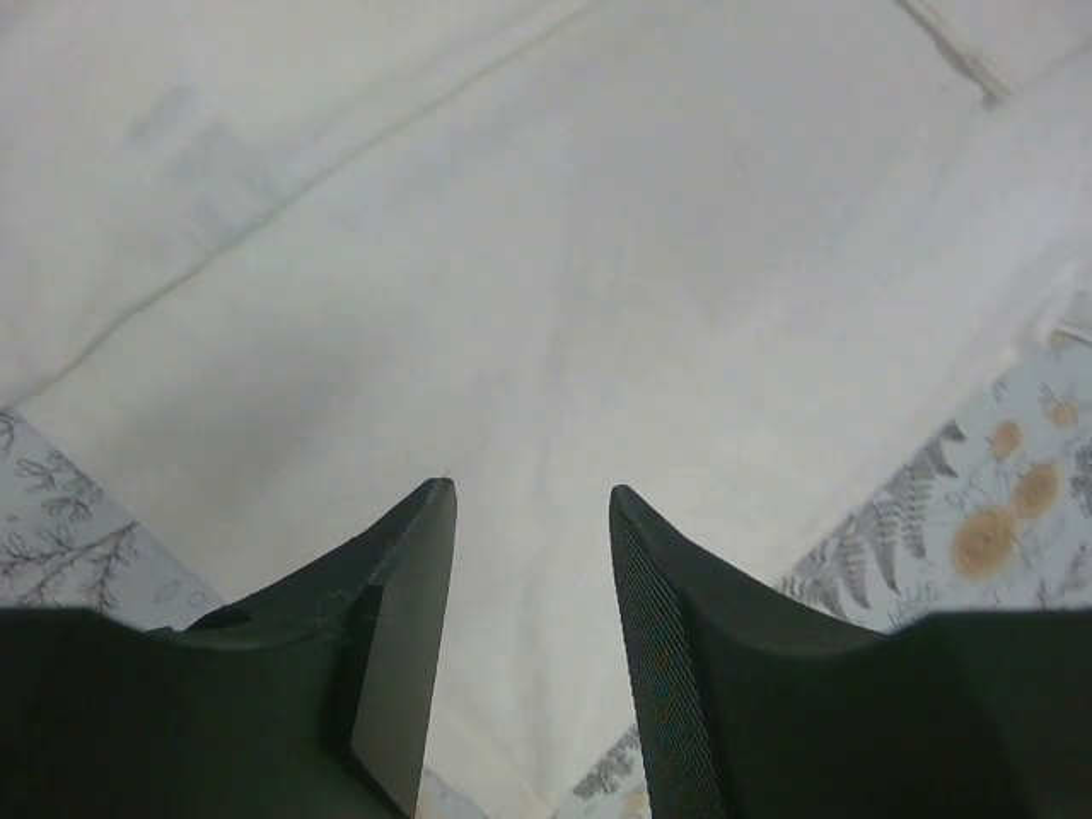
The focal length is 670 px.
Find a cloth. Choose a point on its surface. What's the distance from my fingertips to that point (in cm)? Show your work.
Where the fingertips would meet: pixel (526, 496), depth ~ 14.9 cm
Cloth: pixel (654, 260), depth ~ 27.9 cm
Forward = object depth - fingertip depth = 27.9 - 14.9 = 13.0 cm
Right of the fingertips ~ 5.2 cm
Down from the fingertips ~ -8.3 cm
Straight-line distance = sqrt(forward**2 + right**2 + down**2) = sqrt(13.0**2 + 5.2**2 + (-8.3)**2) = 16.3 cm
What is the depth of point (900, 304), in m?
0.312
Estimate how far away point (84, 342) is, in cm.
23.4
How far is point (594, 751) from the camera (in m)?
0.317
